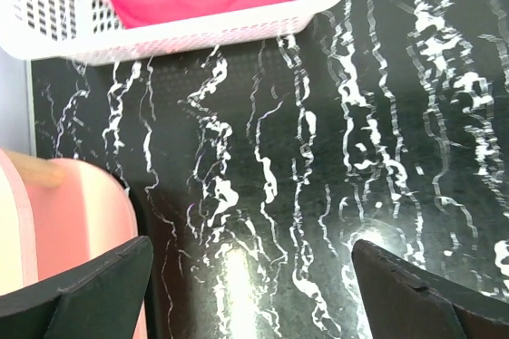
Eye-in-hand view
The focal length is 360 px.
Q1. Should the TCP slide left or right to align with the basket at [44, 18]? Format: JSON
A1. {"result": "left"}

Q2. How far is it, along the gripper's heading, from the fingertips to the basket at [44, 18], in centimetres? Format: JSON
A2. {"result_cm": 32.1}

